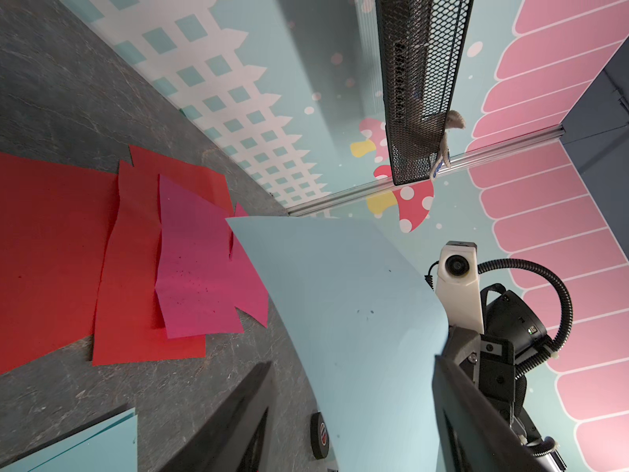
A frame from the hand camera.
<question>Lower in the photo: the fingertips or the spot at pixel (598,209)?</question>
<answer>The fingertips.</answer>
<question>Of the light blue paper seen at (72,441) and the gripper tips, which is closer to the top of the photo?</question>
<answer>The gripper tips.</answer>
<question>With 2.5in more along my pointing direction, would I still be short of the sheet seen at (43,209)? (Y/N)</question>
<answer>Y.</answer>
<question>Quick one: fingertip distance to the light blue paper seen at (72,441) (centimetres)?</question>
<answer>25.8cm.</answer>
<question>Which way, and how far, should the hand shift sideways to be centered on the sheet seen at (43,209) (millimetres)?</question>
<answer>257mm to the left.</answer>
